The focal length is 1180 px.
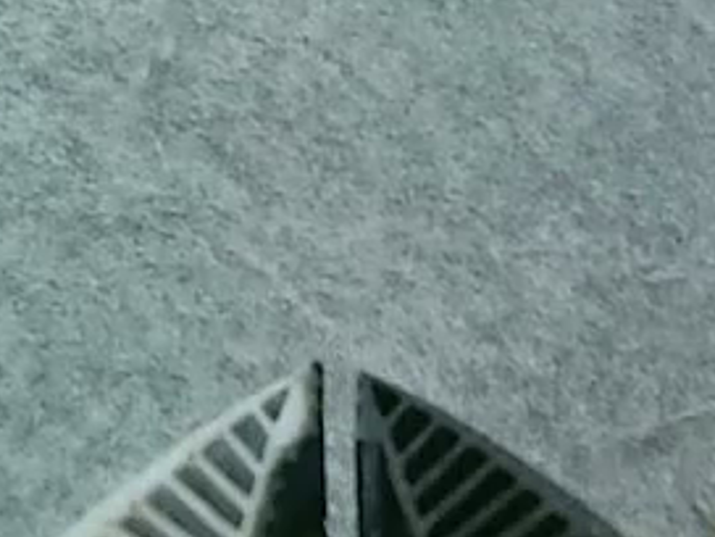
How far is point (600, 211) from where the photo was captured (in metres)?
0.314

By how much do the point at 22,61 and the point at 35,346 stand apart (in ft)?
0.222

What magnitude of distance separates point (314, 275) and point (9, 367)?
0.069m

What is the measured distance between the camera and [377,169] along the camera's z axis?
28.6cm

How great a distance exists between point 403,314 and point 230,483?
0.159 metres

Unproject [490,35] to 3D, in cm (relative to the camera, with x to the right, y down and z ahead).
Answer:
(3.7, -6.6, 33.2)

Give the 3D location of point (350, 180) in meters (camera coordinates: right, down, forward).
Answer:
(-0.001, -0.021, 0.281)

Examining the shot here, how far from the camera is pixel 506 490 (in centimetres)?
10.8

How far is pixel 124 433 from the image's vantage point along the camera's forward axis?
0.224 m

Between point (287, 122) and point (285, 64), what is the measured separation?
18mm

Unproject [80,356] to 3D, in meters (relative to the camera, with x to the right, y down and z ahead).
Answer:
(-0.052, 0.017, 0.229)

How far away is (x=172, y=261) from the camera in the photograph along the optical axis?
248 millimetres

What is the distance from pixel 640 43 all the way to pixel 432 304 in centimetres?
13.9

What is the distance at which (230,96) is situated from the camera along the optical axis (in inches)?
10.97

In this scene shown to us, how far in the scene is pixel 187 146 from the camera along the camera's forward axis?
266 mm

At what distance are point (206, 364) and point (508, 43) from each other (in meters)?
0.145

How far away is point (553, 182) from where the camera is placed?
0.312m

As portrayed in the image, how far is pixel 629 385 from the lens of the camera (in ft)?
0.934
